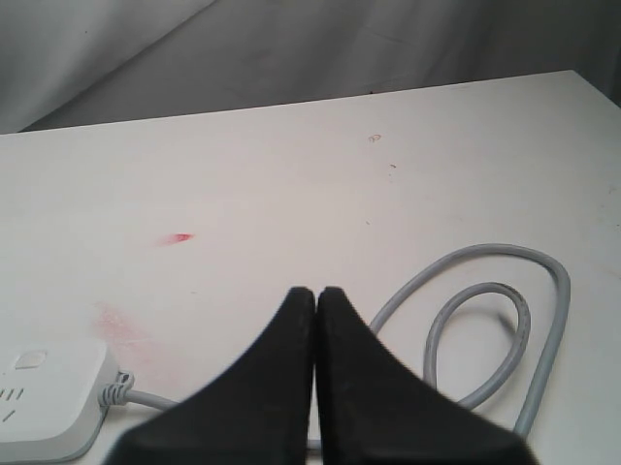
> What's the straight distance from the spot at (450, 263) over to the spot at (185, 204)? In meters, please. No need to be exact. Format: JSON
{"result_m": 0.27}
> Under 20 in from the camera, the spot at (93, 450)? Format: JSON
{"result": true}
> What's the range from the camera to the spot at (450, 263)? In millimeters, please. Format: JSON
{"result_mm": 383}
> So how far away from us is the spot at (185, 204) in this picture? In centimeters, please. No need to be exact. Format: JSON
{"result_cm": 50}
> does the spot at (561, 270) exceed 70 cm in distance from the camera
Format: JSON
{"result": false}
